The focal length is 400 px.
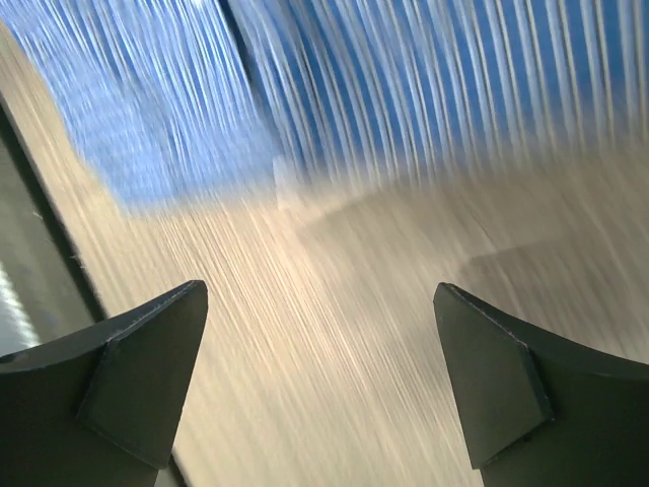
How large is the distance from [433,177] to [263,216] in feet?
0.292

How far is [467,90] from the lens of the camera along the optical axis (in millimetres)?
141

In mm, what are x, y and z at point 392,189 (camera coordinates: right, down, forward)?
(28, -22, 165)

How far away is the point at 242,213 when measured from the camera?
0.686 ft

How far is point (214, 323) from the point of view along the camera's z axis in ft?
0.807

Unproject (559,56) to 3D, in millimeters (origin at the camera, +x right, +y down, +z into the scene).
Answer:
(74, -60, 125)

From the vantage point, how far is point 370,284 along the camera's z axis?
0.600 feet

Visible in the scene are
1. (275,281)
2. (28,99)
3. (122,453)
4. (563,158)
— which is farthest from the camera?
(28,99)

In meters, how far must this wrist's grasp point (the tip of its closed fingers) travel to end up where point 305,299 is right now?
0.057

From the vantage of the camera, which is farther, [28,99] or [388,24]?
[28,99]

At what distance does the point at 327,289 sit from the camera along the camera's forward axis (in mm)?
196

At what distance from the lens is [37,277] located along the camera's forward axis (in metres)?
0.347

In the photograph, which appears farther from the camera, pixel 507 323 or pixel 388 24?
pixel 388 24

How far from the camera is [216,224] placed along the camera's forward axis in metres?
0.221

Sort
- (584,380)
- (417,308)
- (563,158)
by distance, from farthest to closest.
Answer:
(417,308)
(563,158)
(584,380)

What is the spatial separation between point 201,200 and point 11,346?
35.3 centimetres

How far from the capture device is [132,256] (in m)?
0.270

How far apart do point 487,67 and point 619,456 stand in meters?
0.121

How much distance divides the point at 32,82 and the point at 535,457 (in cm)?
34.9

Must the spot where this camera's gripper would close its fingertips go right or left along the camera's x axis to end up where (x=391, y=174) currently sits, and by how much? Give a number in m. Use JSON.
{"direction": "right", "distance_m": 0.030}

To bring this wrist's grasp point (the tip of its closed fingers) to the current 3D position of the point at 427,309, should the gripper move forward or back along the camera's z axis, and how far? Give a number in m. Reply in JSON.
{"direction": "forward", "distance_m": 0.023}

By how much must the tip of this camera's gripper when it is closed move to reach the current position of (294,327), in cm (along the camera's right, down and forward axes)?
(-1.4, 2.7, 6.4)

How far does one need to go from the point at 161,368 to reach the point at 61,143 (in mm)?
241

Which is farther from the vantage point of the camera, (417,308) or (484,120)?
(417,308)

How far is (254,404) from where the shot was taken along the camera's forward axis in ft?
0.815

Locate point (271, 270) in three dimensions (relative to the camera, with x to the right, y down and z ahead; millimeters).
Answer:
(-29, 14, 210)

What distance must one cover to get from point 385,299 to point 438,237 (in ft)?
0.128
